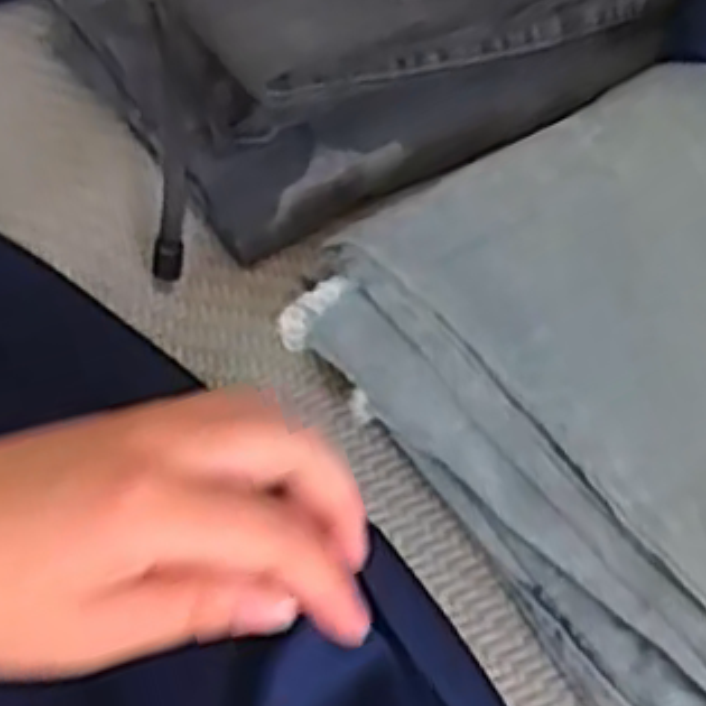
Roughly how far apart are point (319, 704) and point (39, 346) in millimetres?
209

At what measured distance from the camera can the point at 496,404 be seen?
426mm

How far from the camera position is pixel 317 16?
533 mm

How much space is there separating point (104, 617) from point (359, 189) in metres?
0.254

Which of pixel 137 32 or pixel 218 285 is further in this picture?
pixel 137 32

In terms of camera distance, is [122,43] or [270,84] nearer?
[270,84]

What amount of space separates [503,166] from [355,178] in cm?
6.9

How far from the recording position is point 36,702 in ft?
1.282

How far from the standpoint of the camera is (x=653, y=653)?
386 millimetres

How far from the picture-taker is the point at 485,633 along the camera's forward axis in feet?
1.377

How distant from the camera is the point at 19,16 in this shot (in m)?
0.673

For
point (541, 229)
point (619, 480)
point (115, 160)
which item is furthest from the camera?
point (115, 160)

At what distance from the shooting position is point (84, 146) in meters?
0.624

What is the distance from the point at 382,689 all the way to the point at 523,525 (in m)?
0.072

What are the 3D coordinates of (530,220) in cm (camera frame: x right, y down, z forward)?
(6.7, -5.0, 47.2)

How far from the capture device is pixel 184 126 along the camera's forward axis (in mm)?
546

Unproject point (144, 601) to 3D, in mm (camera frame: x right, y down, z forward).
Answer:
(-53, 64, 329)

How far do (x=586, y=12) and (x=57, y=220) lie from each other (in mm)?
267

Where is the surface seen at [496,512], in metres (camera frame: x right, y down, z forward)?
(0.047, 0.052, 0.417)

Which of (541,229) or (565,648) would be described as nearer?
(565,648)

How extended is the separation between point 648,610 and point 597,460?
50 mm

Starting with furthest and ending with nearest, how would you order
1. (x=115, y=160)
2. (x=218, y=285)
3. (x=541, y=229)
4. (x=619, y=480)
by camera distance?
1. (x=115, y=160)
2. (x=218, y=285)
3. (x=541, y=229)
4. (x=619, y=480)

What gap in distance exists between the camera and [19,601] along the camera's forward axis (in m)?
0.322
